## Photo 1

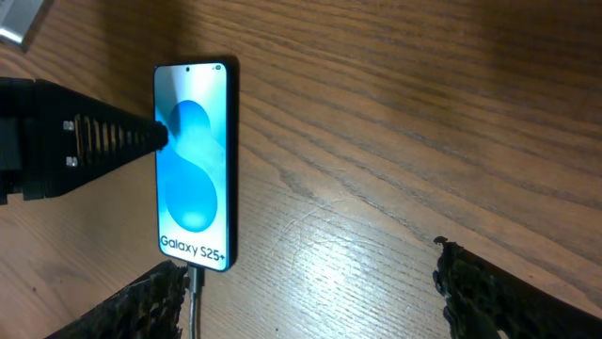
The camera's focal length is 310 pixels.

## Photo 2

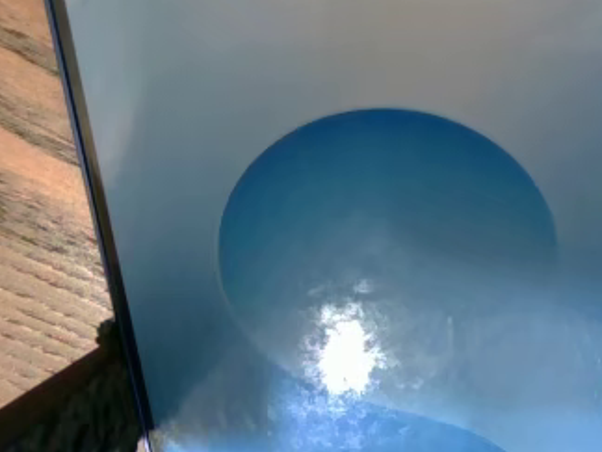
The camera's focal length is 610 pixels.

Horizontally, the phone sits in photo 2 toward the right.
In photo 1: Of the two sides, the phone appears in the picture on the left.
